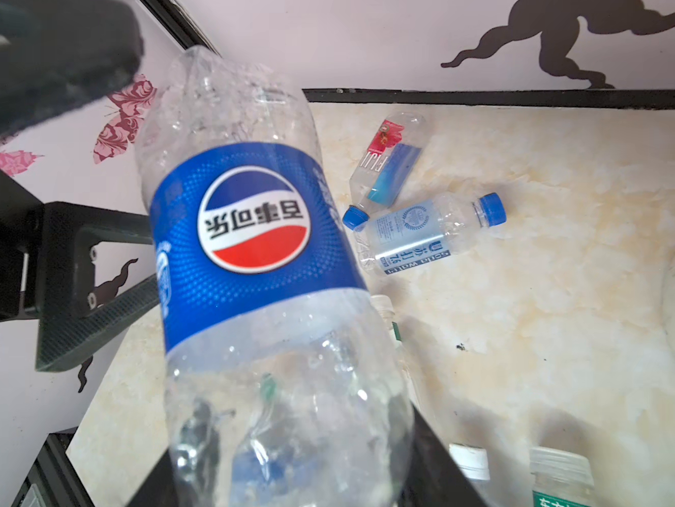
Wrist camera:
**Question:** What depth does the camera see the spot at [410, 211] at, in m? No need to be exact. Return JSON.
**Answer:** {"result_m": 0.40}

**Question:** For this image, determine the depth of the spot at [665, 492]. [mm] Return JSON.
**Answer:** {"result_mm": 299}

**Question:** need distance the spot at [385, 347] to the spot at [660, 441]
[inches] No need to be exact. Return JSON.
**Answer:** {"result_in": 14}

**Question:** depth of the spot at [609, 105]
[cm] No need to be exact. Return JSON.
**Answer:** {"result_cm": 42}

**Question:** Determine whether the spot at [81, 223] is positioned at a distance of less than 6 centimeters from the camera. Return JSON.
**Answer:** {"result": false}

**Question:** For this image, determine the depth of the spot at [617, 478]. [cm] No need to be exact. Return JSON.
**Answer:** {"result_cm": 31}

